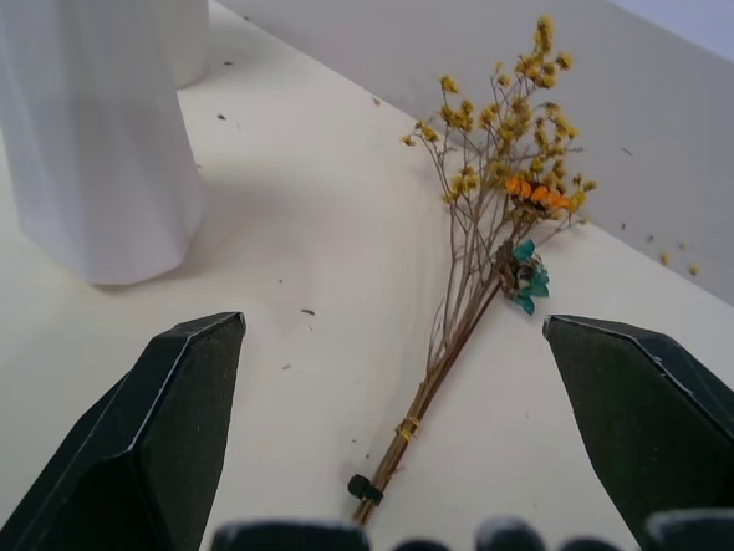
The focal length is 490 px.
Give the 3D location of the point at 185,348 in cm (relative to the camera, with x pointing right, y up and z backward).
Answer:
(-2.7, -1.1, -7.3)

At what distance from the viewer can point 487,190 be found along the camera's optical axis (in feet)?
1.12

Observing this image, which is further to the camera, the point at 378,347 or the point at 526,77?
the point at 526,77

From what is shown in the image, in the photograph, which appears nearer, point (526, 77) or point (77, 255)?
point (77, 255)

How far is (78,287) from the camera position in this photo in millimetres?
233

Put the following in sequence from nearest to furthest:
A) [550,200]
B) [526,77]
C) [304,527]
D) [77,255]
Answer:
[304,527]
[77,255]
[550,200]
[526,77]

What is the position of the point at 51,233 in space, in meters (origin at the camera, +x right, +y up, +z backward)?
(-0.144, 0.019, -0.221)

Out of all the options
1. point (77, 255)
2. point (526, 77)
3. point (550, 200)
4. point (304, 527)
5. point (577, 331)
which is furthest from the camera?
point (526, 77)

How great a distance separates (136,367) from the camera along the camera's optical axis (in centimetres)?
6.9

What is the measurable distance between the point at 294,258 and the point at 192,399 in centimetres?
20.9

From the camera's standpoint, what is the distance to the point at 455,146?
37.6 centimetres

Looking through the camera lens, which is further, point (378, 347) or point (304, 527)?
point (378, 347)

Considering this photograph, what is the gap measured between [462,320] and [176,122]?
17.6 centimetres

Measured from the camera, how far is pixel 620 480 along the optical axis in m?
0.08

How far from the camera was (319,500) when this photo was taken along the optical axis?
0.680 ft

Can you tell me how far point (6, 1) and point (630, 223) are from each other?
0.39 m

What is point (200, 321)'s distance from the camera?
93 millimetres

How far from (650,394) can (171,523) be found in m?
0.07

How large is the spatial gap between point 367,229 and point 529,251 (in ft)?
0.32

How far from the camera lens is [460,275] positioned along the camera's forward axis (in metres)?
0.30

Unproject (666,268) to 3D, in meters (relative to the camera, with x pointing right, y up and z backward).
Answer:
(0.222, 0.006, -0.367)

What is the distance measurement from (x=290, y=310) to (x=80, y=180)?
0.12 m

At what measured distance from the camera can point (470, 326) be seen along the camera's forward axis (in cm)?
27.6
